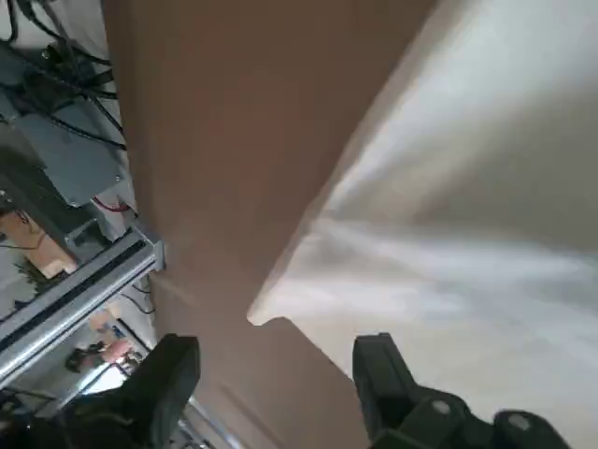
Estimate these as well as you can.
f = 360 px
Based on this photo, what's the distance between the surface at (3, 238) and the surface at (433, 112)? Reply in plain English.
As the crow flies, the surface at (3, 238) to the surface at (433, 112) is 1.665 metres.
Please tell me the depth of the surface at (512, 326) as seen from the camera. Reply in plain English.
The surface at (512, 326) sits 0.146 metres from the camera.
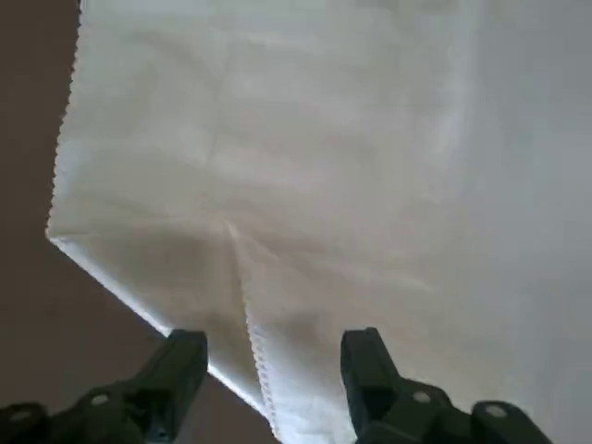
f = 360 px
Based on this photo, what's the distance between the surface at (94, 214) and the surface at (319, 141)? Reply in plain English.
As the crow flies, the surface at (94, 214) to the surface at (319, 141) is 0.148 metres.
Please tell me the depth of the surface at (319, 141) as seen from the camera. Reply in plain English.
The surface at (319, 141) sits 0.236 metres from the camera.
